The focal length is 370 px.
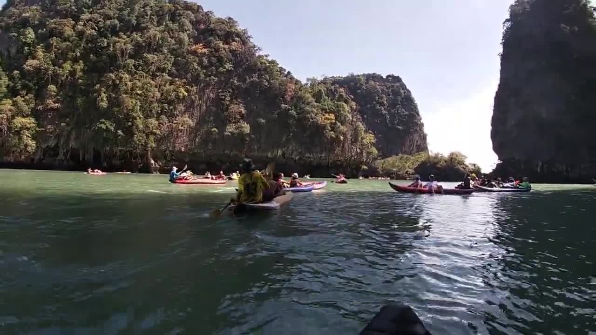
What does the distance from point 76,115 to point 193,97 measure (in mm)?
12578

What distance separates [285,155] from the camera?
49.0 metres

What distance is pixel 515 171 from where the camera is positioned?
52.1 m

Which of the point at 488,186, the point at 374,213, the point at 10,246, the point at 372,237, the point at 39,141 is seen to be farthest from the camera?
the point at 39,141

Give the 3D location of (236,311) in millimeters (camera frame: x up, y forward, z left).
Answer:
(-1475, 3750, 625)

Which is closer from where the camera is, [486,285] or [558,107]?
[486,285]

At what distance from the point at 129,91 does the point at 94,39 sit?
9.08 m

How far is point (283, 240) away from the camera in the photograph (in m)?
7.28

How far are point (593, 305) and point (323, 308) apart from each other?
10.4 ft

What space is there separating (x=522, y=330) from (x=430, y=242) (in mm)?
4070

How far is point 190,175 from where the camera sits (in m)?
25.5

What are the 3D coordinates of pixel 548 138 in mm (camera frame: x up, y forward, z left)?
(4071, 52250, -35578)

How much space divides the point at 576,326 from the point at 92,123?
42.8 m

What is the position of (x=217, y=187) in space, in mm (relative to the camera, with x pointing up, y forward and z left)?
(-1171, 21750, 4781)

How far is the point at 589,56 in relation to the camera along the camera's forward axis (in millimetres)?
49406

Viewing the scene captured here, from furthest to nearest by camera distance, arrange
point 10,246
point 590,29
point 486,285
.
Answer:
1. point 590,29
2. point 10,246
3. point 486,285

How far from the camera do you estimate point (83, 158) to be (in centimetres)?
4062

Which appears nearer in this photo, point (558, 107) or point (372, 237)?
point (372, 237)

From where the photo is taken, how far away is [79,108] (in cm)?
3850

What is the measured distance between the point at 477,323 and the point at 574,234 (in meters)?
7.49

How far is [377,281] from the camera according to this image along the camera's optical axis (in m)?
4.89

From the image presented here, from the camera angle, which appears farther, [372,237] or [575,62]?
[575,62]

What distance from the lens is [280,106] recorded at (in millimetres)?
47625
